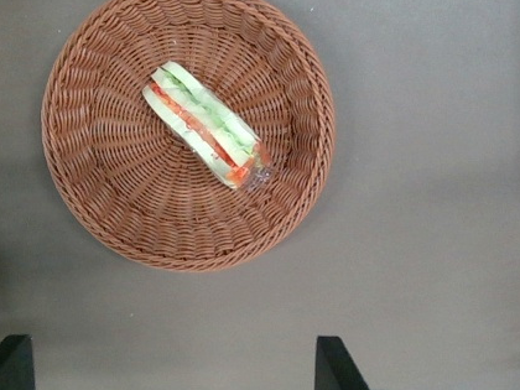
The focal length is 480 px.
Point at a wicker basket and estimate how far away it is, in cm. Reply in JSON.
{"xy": [112, 219], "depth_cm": 52.4}
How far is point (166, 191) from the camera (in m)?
0.538
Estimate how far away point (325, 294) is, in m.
0.575
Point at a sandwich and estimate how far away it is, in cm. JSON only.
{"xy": [204, 126], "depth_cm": 43.5}
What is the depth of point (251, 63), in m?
0.498
